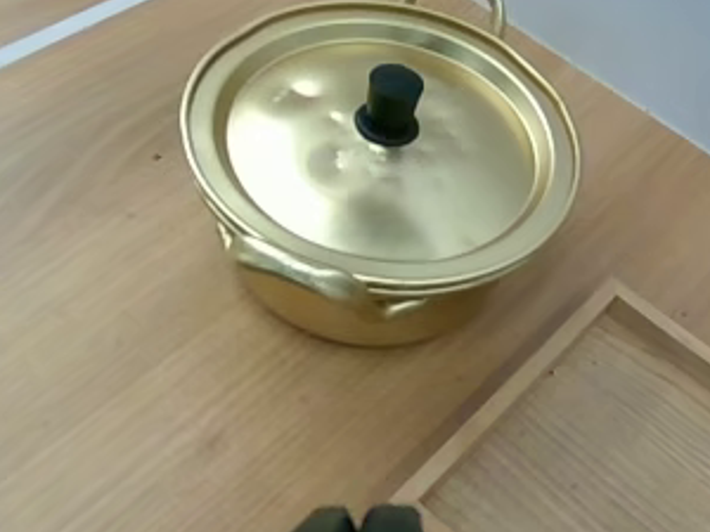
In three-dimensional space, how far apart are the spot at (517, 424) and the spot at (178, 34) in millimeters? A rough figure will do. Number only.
296
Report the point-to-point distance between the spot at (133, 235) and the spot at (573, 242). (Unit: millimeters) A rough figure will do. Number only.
215
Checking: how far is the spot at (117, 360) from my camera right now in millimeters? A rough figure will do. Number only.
394
